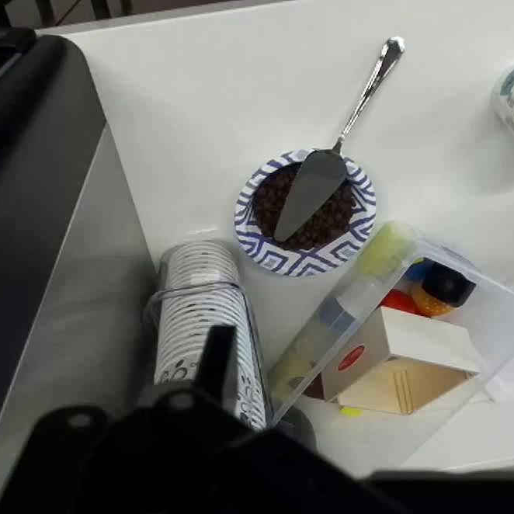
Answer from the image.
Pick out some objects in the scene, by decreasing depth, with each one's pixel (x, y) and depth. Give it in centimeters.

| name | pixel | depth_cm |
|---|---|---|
| white cardboard box | [399, 362] | 75.3 |
| patterned paper bowl | [260, 248] | 64.6 |
| metal wire cup holder | [152, 311] | 59.0 |
| stack of paper cups | [186, 317] | 53.2 |

